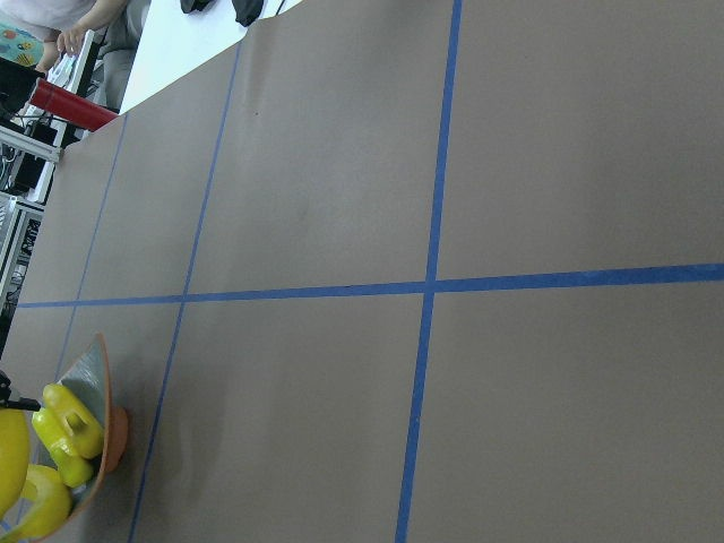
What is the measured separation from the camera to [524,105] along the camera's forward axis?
408 mm

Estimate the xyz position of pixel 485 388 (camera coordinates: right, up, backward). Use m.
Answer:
(0.087, -0.083, -0.366)

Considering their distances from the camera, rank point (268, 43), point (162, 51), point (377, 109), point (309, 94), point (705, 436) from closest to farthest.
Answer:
point (705, 436)
point (377, 109)
point (309, 94)
point (268, 43)
point (162, 51)

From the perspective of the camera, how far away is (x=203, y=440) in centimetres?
58.0

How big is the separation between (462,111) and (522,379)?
234mm

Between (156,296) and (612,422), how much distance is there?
63.0 centimetres

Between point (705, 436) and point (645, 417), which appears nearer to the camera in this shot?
point (705, 436)

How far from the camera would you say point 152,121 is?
0.953 meters

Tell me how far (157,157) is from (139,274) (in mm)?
211

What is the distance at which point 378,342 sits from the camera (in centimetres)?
44.5

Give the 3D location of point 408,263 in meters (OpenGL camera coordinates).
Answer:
(0.040, 0.006, -0.446)

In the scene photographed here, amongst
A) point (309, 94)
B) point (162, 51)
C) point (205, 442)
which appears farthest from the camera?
point (162, 51)

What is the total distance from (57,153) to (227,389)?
3.458 feet

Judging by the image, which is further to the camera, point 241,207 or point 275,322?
point 241,207

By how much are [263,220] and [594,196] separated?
381 mm

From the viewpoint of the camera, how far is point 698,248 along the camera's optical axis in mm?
300

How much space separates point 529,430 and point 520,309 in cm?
8.1

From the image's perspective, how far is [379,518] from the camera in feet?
1.302

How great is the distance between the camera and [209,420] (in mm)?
582

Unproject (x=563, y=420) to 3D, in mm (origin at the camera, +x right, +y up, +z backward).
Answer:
(126, -94, -325)

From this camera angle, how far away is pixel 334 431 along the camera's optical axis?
1.482 feet

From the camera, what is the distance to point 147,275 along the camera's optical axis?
0.792 metres
